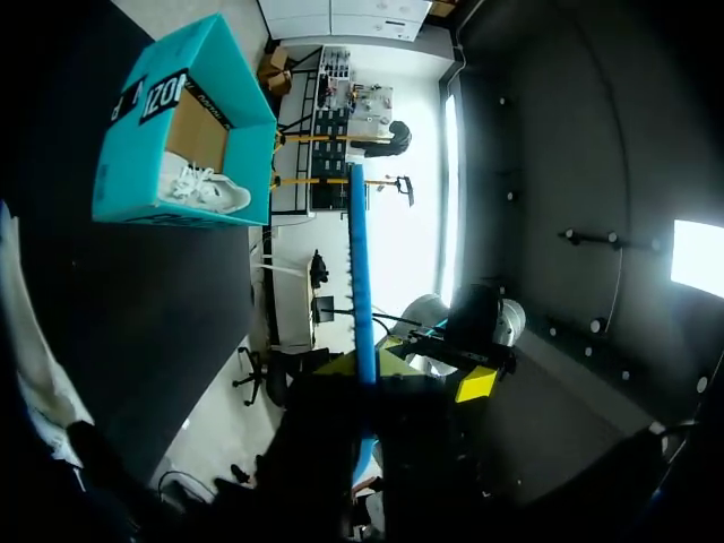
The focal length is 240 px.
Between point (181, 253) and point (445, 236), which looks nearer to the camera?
point (181, 253)

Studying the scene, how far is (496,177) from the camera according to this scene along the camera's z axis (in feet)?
9.580

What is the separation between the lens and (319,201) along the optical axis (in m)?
2.625

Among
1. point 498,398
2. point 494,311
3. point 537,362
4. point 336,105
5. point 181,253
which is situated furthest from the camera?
point 498,398

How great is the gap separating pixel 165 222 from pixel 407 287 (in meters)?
3.137

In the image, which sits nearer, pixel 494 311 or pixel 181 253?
pixel 494 311

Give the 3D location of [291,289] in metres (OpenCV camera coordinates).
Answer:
(-1.036, 0.314, 3.130)

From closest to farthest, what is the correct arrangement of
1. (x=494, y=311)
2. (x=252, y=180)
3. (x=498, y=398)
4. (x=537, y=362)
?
1. (x=494, y=311)
2. (x=252, y=180)
3. (x=537, y=362)
4. (x=498, y=398)

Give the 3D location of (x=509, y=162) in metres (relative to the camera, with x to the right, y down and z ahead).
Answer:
(2.014, -1.468, 2.708)

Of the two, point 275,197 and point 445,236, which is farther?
point 445,236

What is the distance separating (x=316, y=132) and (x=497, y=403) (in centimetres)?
454.8

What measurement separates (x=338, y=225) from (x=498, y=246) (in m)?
2.311

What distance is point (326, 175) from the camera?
2561mm

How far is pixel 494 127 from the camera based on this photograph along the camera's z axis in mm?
2726

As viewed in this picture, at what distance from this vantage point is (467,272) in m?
3.228

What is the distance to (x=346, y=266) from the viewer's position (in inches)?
121.39

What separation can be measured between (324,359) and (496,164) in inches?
135.04

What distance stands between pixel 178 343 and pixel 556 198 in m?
3.219

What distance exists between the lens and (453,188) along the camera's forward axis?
286.2cm

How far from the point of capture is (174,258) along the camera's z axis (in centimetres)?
35.8

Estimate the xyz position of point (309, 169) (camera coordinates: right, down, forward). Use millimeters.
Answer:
(-642, -1075, 2439)

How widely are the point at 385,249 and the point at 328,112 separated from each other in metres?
1.890

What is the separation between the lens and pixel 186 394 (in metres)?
0.336
